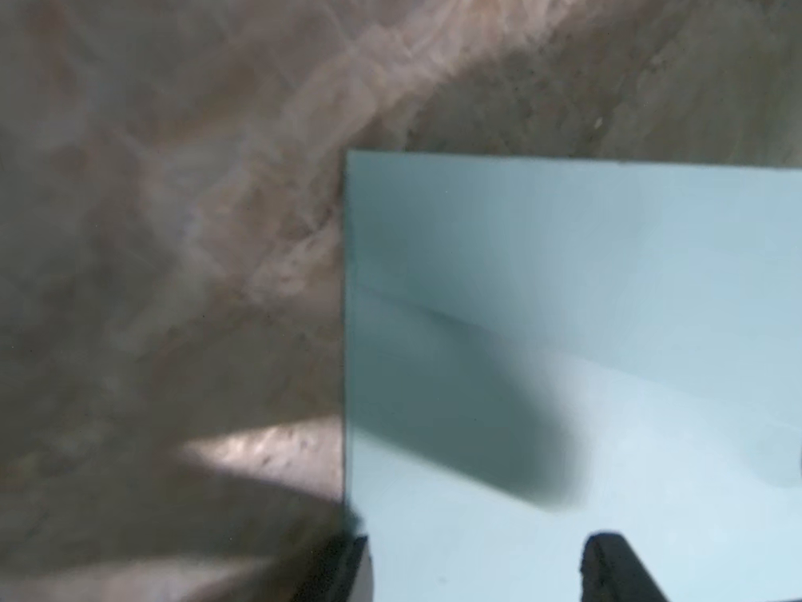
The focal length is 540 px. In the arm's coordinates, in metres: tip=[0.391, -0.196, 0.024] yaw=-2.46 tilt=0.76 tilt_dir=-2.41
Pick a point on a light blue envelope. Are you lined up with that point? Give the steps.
Light blue envelope: pixel (614, 329)
Spot straight below the gripper: (436, 515)
Gap right in the picture ≈ 0.034 m
Gap up in the picture ≈ 0.031 m
Picture right, in the arm's axes = (cos(yaw), sin(yaw)) = (cos(-2.46), sin(-2.46)) = (-0.777, -0.630)
Picture up, in the arm's axes = (-sin(yaw), cos(yaw)) = (0.630, -0.777)
Move = gap right × picture right + gap up × picture up = 0.034 × (-0.777, -0.630) + 0.031 × (0.630, -0.777) = (-0.007, -0.046) m
Goal = tip + move = (0.391, -0.196) + (-0.007, -0.046) = (0.384, -0.242) m
Distance to move = √((-0.007)² + (-0.046)²) = 0.047 m
Lined up (within 0.02 m)? 0.047 ≥ 0.02, so no
